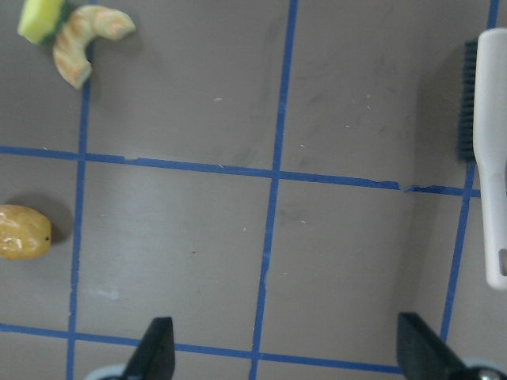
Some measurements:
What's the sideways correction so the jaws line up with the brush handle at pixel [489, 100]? Right: 23.4 centimeters
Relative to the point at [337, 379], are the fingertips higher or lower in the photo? Higher
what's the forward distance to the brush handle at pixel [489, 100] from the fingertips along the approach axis 24.4 centimeters
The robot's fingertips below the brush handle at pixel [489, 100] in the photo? Yes
